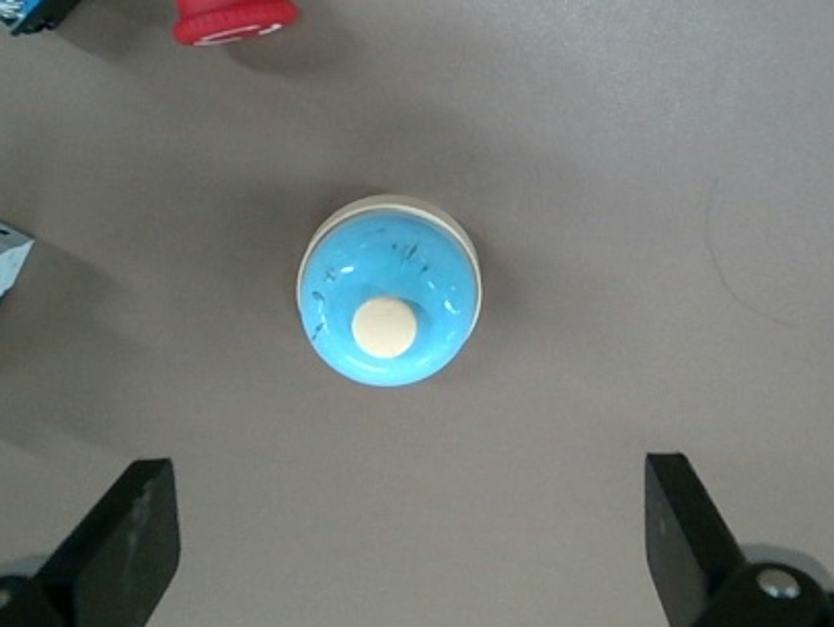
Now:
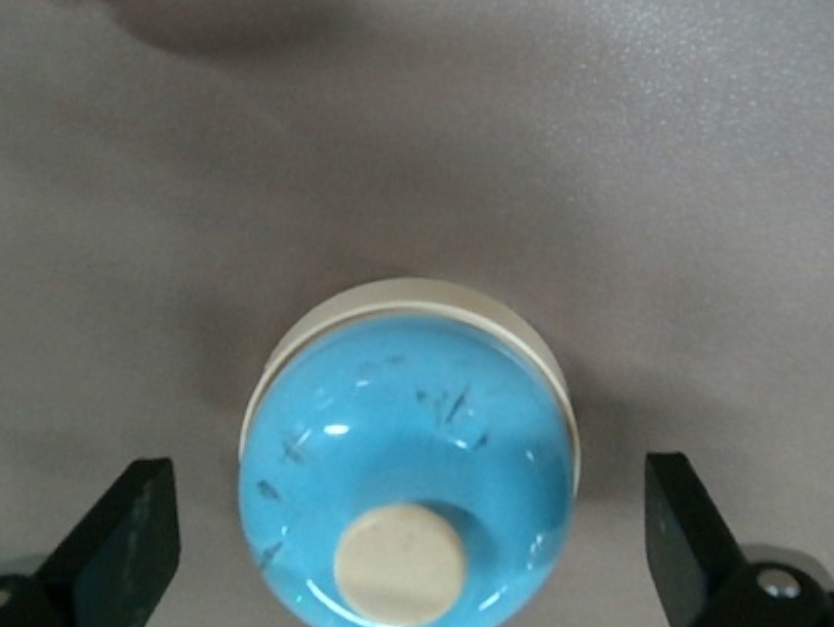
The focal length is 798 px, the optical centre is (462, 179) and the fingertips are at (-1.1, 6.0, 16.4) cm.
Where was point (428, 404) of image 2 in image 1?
[398, 251]
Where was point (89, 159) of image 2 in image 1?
[212, 129]
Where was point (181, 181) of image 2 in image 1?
[262, 142]
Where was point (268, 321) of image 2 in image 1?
[314, 216]
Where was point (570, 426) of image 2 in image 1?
[473, 267]
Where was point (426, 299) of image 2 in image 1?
[397, 203]
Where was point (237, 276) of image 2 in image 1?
[296, 193]
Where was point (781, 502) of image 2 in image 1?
[600, 321]
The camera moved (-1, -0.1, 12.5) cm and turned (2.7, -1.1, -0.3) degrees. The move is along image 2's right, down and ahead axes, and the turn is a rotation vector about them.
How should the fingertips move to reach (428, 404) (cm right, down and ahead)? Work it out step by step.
In image 1: (398, 251)
Lens distortion: small
Without the rotation = (398, 251) rotated by (-2.7, 1.1, 0.3) degrees = (413, 289)
Shift in y = 289 - 404 = -115 px
Pixels from centre = 289 - 179 = 110 px
Depth = (focal length * move down - pixels from centre * move ahead) / shift = (798 * (-0.1) - 110 * 12.5) / (-115) = (-79.8 - 1375) / (-115) = -1454.8 / (-115) = 12.7 cm
Right of the camera = (x - centre x) * depth / focal length = (428 - 462) * 12.7 / 798 = -0.5 cm
Down from the camera = (y - centre y) * depth / focal length = (404 - 179) * 12.7 / 798 = 3.6 cm
From the fingertips = (right, down, depth) - fingertips = (-0.5, 3.6, 12.7) - (-1.1, 6.0, 16.4) = (0.6, -2.4, -3.7) cm
Is that point where the fingertips would close? no
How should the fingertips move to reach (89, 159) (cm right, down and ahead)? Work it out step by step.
In image 1: (212, 129)
Lens distortion: small
Without the rotation = (212, 129) rotated by (-2.7, 1.1, 0.3) degrees = (229, 166)
Shift in x = 229 - 89 = 140 px
Pixels from centre = 229 - 462 = -233 px
Depth = (focal length * move right - pixels from centre * move ahead) / shift = (798 * (-1) - (-233) * 12.5) / 140 = (-798 - (-2912.5)) / 140 = 2114.5 / 140 = 15.1 cm
Right of the camera = (x - centre x) * depth / focal length = (89 - 462) * 15.1 / 798 = -7.1 cm
Down from the camera = (y - centre y) * depth / focal length = (159 - 179) * 15.1 / 798 = -0.4 cm
From the fingertips = (right, down, depth) - fingertips = (-7.1, -0.4, 15.1) - (-1.1, 6.0, 16.4) = (-6.0, -6.4, -1.3) cm
Is that point where the fingertips would close? no
